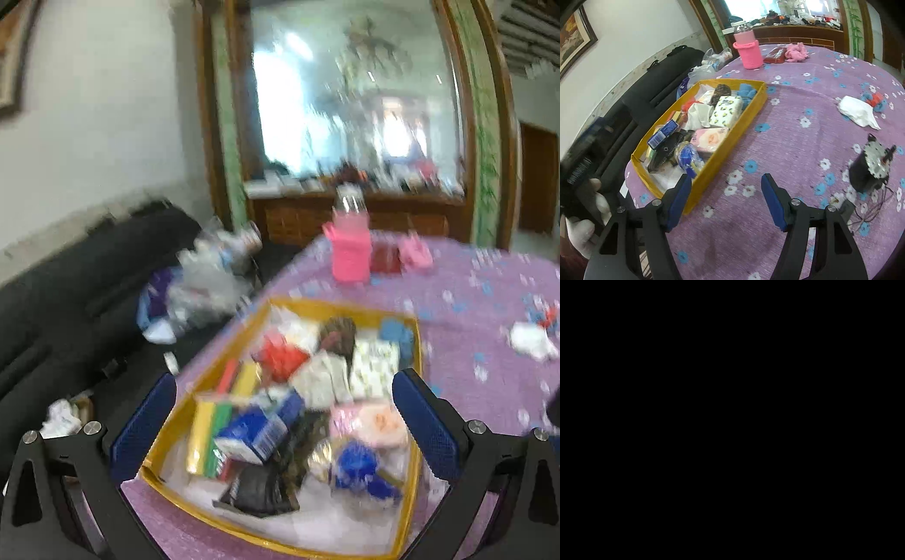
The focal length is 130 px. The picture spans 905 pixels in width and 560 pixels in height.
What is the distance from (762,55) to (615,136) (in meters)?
1.231

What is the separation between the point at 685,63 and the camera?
1.138 meters

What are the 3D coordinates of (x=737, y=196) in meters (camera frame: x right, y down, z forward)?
(0.016, 0.077, 0.173)

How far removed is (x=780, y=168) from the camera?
182mm

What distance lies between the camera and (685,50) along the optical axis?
45.00 inches

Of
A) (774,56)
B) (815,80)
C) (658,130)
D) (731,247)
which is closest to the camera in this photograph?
(731,247)

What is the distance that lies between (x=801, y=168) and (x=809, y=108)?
0.447 ft

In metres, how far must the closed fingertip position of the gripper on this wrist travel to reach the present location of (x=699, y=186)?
0.074

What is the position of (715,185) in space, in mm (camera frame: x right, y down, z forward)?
(-15, 68, 196)

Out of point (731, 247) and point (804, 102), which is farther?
point (804, 102)

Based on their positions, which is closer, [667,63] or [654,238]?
[654,238]

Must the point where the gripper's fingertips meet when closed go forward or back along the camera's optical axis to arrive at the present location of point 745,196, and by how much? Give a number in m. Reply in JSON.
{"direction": "forward", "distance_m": 0.040}

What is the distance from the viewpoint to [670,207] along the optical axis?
0.068 metres

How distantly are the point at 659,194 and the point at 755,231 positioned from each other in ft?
0.520

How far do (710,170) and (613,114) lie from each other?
3.885ft

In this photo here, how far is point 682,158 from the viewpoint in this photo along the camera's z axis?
201mm

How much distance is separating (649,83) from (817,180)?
1.326m

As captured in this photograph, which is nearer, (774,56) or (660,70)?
(774,56)

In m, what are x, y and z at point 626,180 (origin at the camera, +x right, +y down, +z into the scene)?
(-0.283, 0.111, 0.287)

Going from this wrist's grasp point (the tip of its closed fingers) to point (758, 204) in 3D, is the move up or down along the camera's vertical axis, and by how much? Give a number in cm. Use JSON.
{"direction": "down", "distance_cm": 4.7}

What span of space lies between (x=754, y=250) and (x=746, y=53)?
1.636ft

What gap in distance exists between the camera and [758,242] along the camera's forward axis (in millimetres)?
123

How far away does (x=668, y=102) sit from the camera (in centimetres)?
107.4

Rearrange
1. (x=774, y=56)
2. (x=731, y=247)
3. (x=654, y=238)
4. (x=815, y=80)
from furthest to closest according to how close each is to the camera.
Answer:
1. (x=774, y=56)
2. (x=815, y=80)
3. (x=731, y=247)
4. (x=654, y=238)

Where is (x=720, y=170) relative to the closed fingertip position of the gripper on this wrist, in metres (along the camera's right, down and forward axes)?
(-0.009, 0.011, 0.082)

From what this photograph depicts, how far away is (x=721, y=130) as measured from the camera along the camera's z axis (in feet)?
0.771

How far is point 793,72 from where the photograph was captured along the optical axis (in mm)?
321
